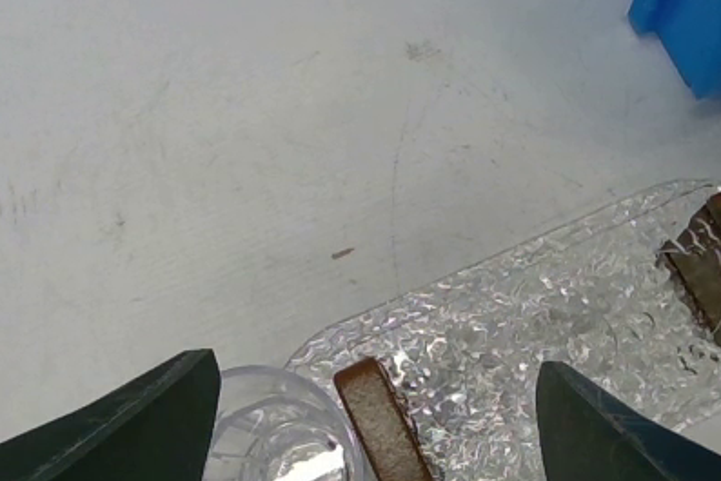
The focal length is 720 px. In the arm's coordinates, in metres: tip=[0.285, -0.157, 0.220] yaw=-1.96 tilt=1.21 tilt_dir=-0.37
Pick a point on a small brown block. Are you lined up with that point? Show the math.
Small brown block: pixel (375, 409)
Where the gripper would land if lowered straight down: (400, 444)
Gap right in the picture ≈ -0.010 m
Gap up in the picture ≈ 0.013 m
Picture right, in the arm's axes = (cos(yaw), sin(yaw)) = (cos(-1.96), sin(-1.96)) = (-0.379, -0.925)
Picture up, in the arm's axes = (-sin(yaw), cos(yaw)) = (0.925, -0.379)
Move = gap right × picture right + gap up × picture up = -0.010 × (-0.379, -0.925) + 0.013 × (0.925, -0.379) = (0.016, 0.004) m
New position = tip + move = (0.285, -0.157) + (0.016, 0.004) = (0.301, -0.153) m
Length of the move = √(0.016² + 0.004²) = 0.016 m
Lined up (within 0.02 m)? 0.016 < 0.02, so yes
